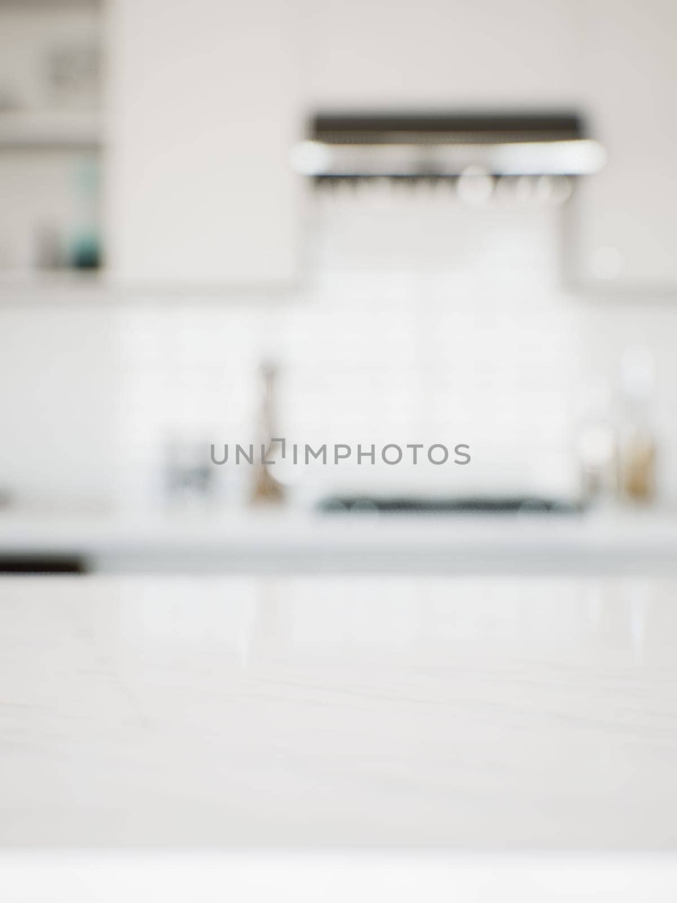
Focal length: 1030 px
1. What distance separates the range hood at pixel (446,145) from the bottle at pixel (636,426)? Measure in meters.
0.936 meters
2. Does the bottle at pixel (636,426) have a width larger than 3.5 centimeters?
Yep
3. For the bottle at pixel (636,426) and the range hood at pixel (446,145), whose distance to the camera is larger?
The bottle
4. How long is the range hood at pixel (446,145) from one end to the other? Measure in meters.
0.720 meters
